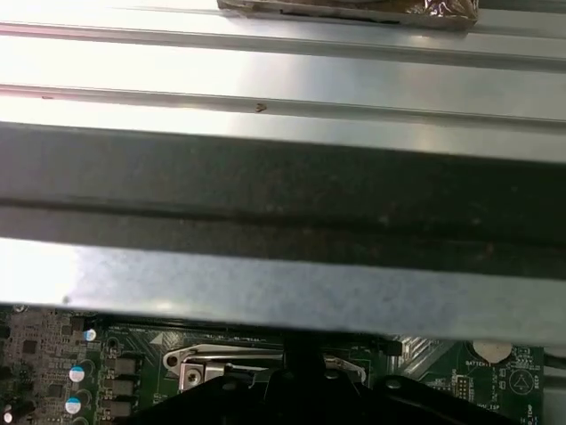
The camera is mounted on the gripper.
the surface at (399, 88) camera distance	22 centimetres
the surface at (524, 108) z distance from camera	22 centimetres
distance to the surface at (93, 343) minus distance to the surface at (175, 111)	-4 centimetres
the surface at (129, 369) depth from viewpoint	17 centimetres
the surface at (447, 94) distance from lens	22 centimetres
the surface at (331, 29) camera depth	22 centimetres
